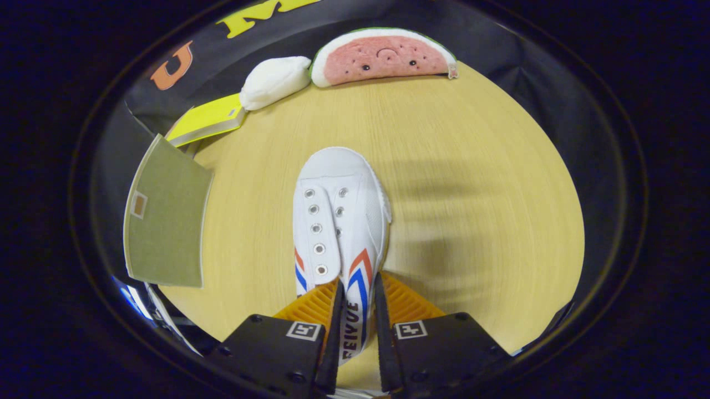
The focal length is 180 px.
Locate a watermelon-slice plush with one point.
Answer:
[383, 56]

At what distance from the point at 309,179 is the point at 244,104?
342 mm

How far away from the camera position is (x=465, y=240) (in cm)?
14.4

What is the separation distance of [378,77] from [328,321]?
409 mm

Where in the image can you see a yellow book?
(208, 119)

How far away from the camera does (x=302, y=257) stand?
12.8cm

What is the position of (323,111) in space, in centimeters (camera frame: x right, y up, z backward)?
(-6.2, 17.6, -25.4)

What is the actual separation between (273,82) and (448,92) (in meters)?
0.332

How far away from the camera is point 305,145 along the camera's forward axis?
0.757 feet

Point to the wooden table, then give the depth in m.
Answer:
[471, 194], 0.158 m

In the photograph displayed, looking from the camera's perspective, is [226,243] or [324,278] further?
[226,243]

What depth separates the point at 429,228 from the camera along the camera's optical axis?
157mm

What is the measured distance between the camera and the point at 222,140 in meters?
0.327

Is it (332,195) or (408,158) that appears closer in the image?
(332,195)

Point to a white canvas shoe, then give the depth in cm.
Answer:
(338, 216), 13.6 cm

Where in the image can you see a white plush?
(274,80)

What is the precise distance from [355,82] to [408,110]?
16.0 centimetres

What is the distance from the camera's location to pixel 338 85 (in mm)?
283

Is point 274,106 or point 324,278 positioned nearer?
point 324,278

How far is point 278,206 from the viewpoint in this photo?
0.204 m

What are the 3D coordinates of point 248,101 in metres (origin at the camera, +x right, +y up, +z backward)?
(-0.242, 0.254, -0.262)

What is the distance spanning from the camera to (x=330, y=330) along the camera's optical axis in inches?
2.74
